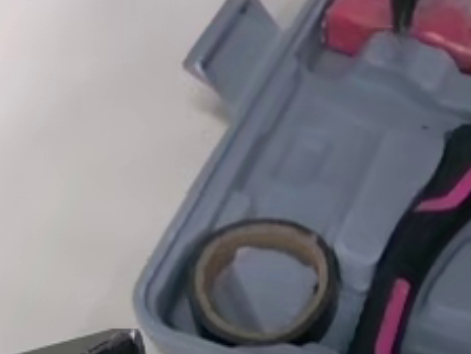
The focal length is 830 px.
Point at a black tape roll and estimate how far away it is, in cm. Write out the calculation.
Pixel: (263, 232)
Endpoints: (188, 282), (339, 282)
Apparent size = 339 − 188 = 151 px
True size ≈ 4.1 cm
Distance = focal length × true size ÷ apparent size = 830 × 4.1 ÷ 151 = 22.5 cm
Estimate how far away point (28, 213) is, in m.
0.252
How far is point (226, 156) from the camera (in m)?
0.250
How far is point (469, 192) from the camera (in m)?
0.242
